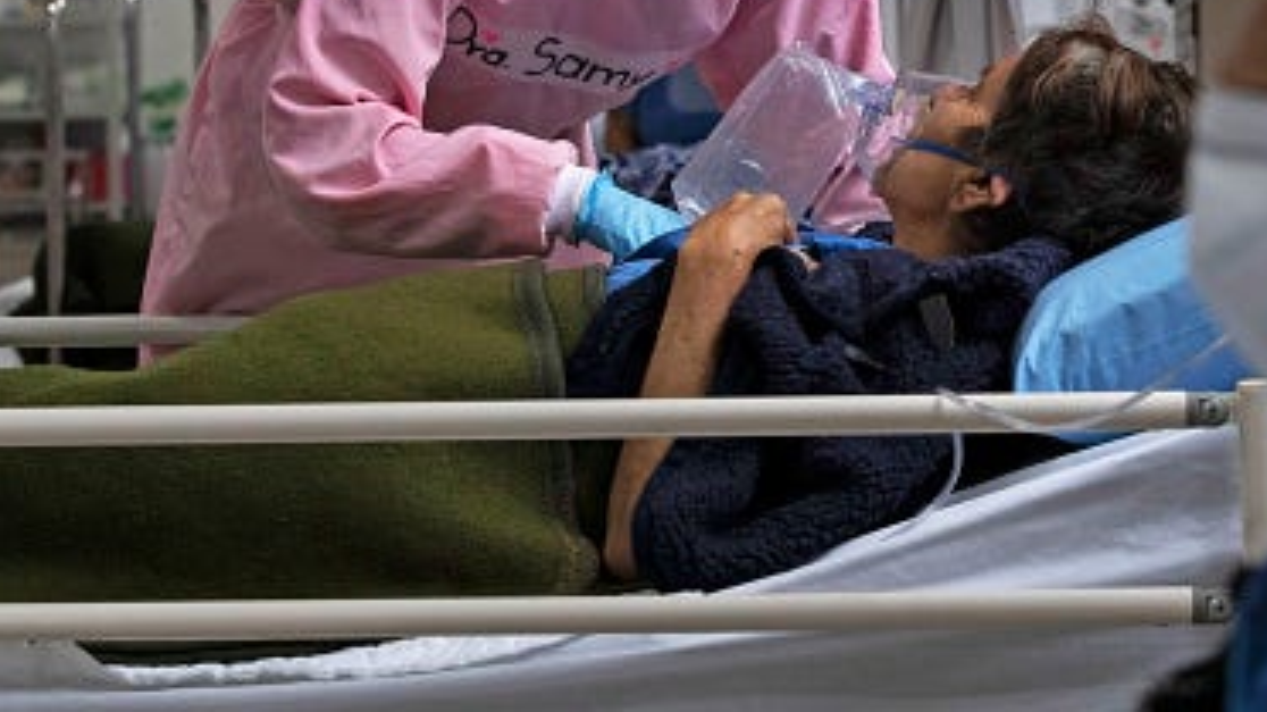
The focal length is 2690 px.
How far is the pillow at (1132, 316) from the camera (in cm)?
223.4
